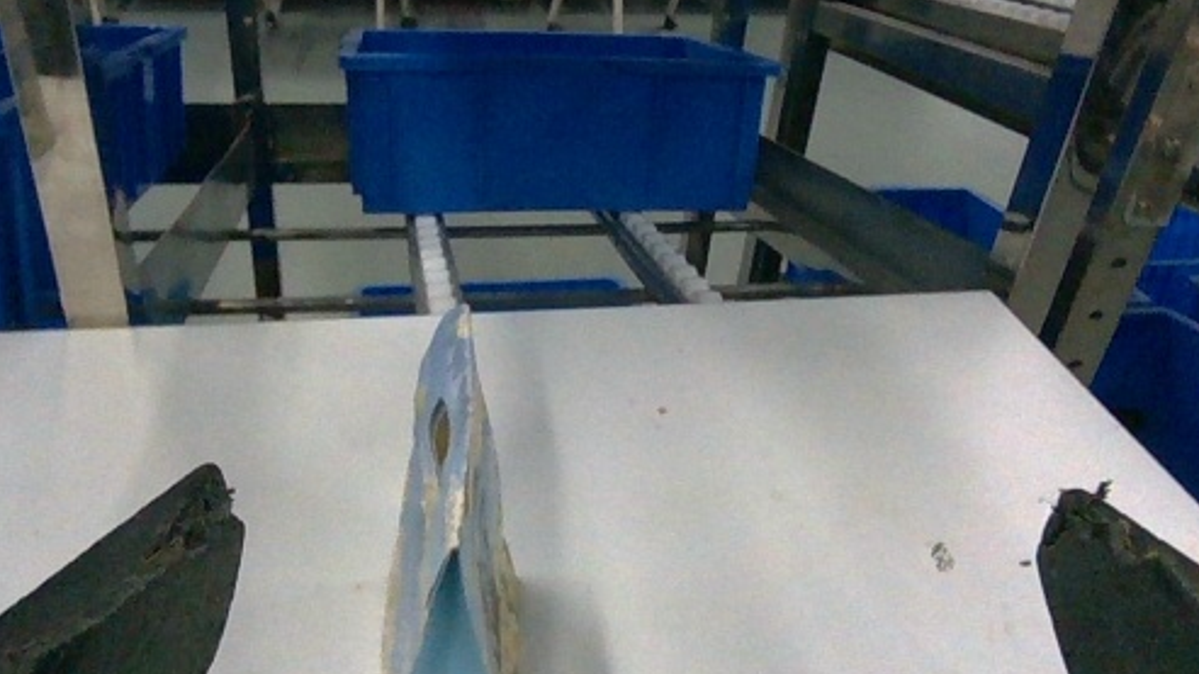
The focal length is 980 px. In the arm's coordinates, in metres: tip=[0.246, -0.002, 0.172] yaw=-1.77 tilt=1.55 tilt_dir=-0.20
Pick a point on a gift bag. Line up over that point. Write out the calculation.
Gift bag: pixel (448, 638)
Spot straight below the gripper: below the picture
Gap right in the picture ≈ -0.038 m
Gap up in the picture ≈ 0.125 m
Picture right, in the arm's axes = (cos(yaw), sin(yaw)) = (cos(-1.77), sin(-1.77)) = (-0.198, -0.980)
Picture up, in the arm's axes = (-sin(yaw), cos(yaw)) = (0.980, -0.198)
Move = gap right · picture right + gap up · picture up = -0.038 · (-0.198, -0.980) + 0.125 · (0.980, -0.198) = (0.130, 0.012) m
Target = tip + move = (0.246, -0.002) + (0.130, 0.012) = (0.376, 0.010) m
Length of the move = √(0.130² + 0.012²) = 0.131 m
Lined up already (within 0.02 m)? 0.131 ≥ 0.02, so no
